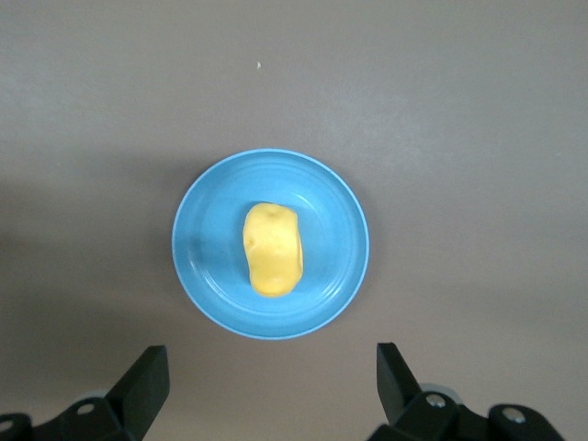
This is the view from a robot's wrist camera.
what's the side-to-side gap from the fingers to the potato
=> The horizontal offset in the image from the tool tip to the potato is 1.0 centimetres to the left.
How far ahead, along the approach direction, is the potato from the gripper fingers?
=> The along-axis distance from the fingertips to the potato works out to 15.5 centimetres.
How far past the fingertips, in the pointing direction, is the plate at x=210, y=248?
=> The remaining forward travel before the fingers are even with the plate is 20.5 centimetres.
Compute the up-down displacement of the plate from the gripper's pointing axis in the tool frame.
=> The gripper's vertical error to the plate, expressed in its own frame, is 0.9 centimetres up.
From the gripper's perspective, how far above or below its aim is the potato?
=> Viewed through the wrist-mounted camera, the potato is displaced vertically from the gripper's boresight by 1.7 centimetres up.
